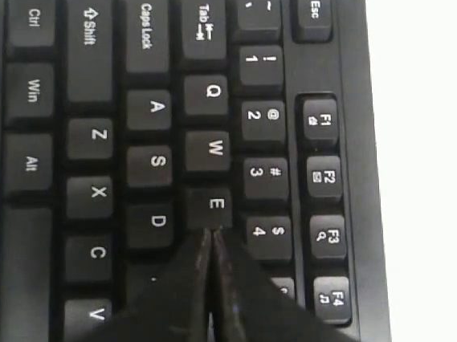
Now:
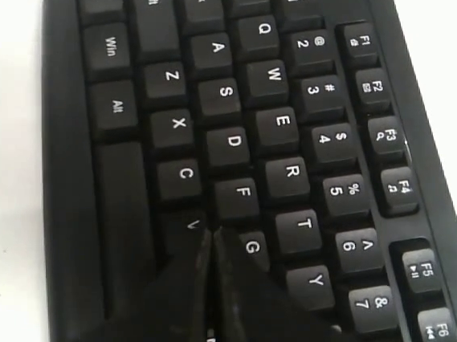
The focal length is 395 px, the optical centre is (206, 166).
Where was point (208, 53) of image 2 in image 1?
[144, 112]
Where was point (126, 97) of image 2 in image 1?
[42, 154]
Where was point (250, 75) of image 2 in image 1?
[188, 145]
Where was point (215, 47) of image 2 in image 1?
[153, 107]
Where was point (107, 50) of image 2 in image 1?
[28, 94]
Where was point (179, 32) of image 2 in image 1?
[115, 82]
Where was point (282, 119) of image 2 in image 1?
[215, 201]
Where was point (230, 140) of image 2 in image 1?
[154, 219]
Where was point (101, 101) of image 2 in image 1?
[14, 156]
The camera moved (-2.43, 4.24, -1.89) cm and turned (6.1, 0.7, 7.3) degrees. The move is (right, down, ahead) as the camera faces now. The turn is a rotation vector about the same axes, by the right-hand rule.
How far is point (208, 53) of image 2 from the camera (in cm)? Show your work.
In image 1: (144, 112)
Lens distortion: small
With the camera's turn undone = (144, 112) rotated by (-6.1, -0.7, -7.3) degrees = (136, 163)
Shift in y = 163 - 53 = 110 px
Pixels from centre = 163 - 166 = -3 px
Depth = (focal length × move down - pixels from centre × move ahead) / shift = (395 × 4.24 - (-3) × (-1.89)) / 110 = (1674.8 - 5.67) / 110 = 1669.13 / 110 = 15.2 cm
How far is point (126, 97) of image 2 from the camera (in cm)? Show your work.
In image 1: (42, 154)
Lens distortion: small
With the camera's turn undone = (42, 154) rotated by (-6.1, -0.7, -7.3) degrees = (38, 218)
Shift in y = 218 - 97 = 121 px
Pixels from centre = 218 - 166 = 52 px
Depth = (focal length × move down - pixels from centre × move ahead) / shift = (395 × 4.24 - 52 × (-1.89)) / 121 = (1674.8 - (-98.28)) / 121 = 1773.08 / 121 = 14.7 cm
